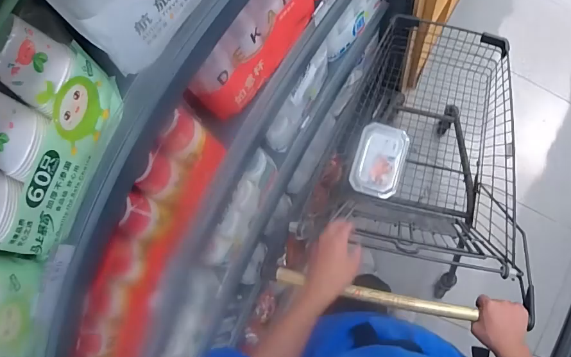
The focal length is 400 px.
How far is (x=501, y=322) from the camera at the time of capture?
1.866 ft

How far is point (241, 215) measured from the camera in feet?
3.06

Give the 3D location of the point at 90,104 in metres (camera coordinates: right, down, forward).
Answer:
(-0.224, -0.076, 0.397)

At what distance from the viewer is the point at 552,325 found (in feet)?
4.55

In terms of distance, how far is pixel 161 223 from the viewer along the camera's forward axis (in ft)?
2.11

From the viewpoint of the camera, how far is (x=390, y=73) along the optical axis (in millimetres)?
1349

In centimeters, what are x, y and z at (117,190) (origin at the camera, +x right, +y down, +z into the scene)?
(-20.6, 1.5, 44.9)

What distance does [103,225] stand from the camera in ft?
1.48

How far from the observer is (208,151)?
67.6 centimetres

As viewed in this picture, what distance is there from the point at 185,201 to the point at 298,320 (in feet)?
0.90

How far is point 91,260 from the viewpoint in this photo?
45.8 cm

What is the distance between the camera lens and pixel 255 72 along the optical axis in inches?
27.77

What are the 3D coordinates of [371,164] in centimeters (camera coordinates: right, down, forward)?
(26.6, -4.3, 120.9)
